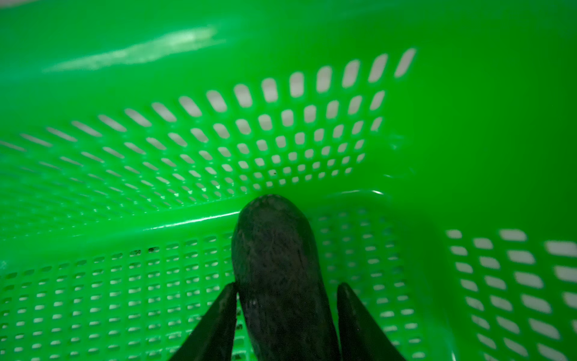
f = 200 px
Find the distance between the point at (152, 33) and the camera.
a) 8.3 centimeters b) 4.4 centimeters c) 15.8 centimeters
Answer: b
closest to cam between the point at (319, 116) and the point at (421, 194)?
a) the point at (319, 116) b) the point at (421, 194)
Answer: a
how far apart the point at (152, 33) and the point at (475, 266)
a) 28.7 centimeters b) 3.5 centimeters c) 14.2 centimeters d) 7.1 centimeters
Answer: c
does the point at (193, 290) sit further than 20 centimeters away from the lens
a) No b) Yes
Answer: a
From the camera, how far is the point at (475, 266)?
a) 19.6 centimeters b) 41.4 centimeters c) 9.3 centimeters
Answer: c
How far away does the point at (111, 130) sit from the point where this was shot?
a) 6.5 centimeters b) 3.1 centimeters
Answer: a
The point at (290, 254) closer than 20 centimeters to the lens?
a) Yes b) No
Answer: a
